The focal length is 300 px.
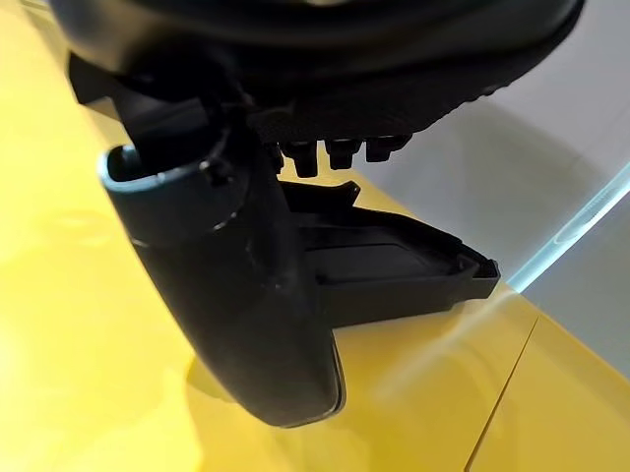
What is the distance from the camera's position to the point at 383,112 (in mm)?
56

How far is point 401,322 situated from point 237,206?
203 millimetres

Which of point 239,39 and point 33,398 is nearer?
point 239,39

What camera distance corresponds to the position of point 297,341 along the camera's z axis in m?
0.072

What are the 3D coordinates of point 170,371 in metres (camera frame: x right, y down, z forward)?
(-0.066, 0.058, 0.135)

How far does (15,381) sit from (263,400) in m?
0.107

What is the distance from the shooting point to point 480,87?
0.049m

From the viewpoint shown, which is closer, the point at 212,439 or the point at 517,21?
the point at 517,21

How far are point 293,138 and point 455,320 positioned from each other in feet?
0.828

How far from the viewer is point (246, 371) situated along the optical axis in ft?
0.248

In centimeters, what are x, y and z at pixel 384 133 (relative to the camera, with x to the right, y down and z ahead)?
(1.4, -2.3, 6.1)

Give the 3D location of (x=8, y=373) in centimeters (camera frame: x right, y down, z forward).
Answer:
(-12.0, 5.1, 11.4)

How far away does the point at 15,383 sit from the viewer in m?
0.112

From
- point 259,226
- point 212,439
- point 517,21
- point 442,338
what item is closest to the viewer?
point 517,21

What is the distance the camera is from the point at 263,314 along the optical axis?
67 mm

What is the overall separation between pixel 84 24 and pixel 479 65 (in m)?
0.059

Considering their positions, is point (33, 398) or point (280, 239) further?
point (33, 398)

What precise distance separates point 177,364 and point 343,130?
13.1cm

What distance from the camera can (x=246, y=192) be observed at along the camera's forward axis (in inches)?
2.23

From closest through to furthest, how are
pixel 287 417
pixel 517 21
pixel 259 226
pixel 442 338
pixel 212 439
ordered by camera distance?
pixel 517 21, pixel 259 226, pixel 287 417, pixel 212 439, pixel 442 338

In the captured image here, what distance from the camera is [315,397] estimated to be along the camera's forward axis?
0.084m

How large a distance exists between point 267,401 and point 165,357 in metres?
0.080

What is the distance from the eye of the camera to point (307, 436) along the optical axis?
0.132 m
